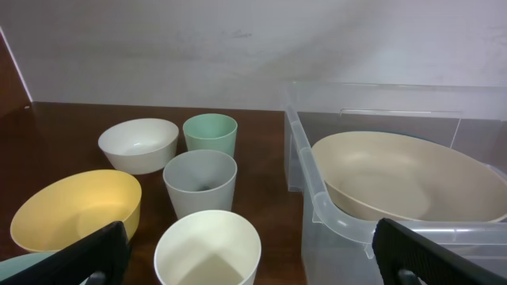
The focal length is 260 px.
Moving straight along its axis, the tool tip reaches the level of the white bowl located at 138,142 after 33.4 centimetres.
The lateral move that lines the hand up with the white bowl located at 138,142 is 20.5 centimetres to the left.
With the gripper as reference, the beige bowl located at 398,177 sits to the right.
To center the white cup located at 208,246 on the tool axis, the gripper moves 4.1 centimetres to the left and 11.4 centimetres down.
The lateral shift required before the jaws line up with the container located at 453,115 is 31.0 centimetres to the right.
